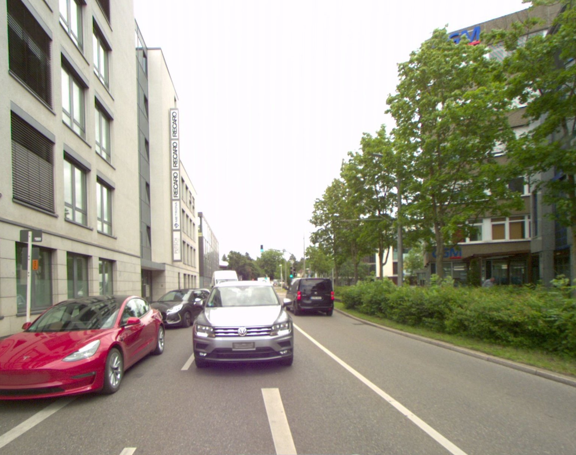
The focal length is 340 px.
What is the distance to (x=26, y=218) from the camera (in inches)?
352

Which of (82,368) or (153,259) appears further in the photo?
(153,259)

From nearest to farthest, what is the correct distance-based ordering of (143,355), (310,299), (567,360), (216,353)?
(216,353) < (143,355) < (567,360) < (310,299)

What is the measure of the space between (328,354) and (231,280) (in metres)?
19.0

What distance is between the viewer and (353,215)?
112ft

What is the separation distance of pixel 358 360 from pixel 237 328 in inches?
132

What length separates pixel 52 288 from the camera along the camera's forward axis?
1000 centimetres

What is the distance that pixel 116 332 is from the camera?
16.5 feet

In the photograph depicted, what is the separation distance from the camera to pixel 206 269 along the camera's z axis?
56271mm

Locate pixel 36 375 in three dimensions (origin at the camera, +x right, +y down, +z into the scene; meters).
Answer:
(-3.14, 1.81, 3.60)

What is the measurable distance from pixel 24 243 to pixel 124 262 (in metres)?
8.80

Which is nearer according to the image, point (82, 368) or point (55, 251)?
point (82, 368)

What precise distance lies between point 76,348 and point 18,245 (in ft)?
18.4

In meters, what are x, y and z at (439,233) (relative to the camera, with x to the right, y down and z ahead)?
(8.41, 0.50, 20.87)

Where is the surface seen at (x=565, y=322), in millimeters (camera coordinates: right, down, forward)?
(4829, 1735, 6509)

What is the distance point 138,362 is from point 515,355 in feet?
24.8

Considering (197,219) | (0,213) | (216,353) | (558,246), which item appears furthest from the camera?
(197,219)

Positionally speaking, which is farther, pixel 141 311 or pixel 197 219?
pixel 197 219

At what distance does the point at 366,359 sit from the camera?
7.49 metres

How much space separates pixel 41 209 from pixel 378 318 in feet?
42.4

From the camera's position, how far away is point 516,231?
28747 millimetres

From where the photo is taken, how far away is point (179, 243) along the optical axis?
2913cm

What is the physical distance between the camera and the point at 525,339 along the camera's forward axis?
747 cm
